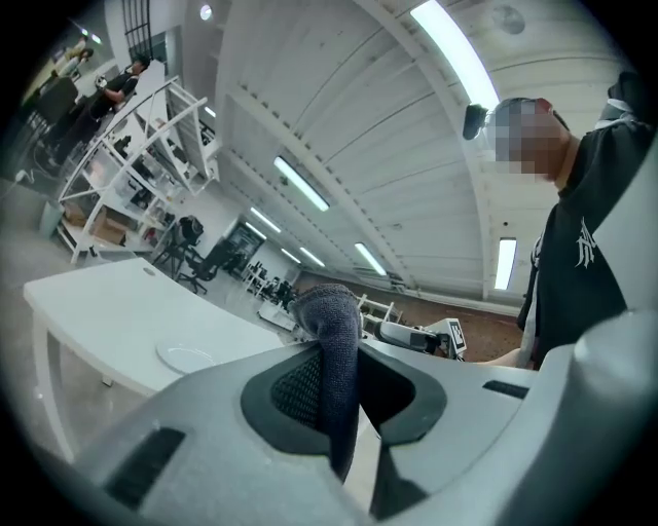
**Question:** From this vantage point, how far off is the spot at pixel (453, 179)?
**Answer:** About 1.48 m.

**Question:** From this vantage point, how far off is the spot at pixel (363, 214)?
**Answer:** About 3.02 m.

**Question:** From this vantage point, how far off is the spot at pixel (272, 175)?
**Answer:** About 3.33 m.

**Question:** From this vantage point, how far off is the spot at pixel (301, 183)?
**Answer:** About 2.50 m.

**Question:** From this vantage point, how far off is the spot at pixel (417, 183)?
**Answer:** About 1.84 m.

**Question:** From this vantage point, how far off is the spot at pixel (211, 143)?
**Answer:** About 2.34 m.

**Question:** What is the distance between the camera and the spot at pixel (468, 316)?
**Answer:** About 3.00 m.

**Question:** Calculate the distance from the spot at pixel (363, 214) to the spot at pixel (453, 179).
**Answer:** About 1.76 m.

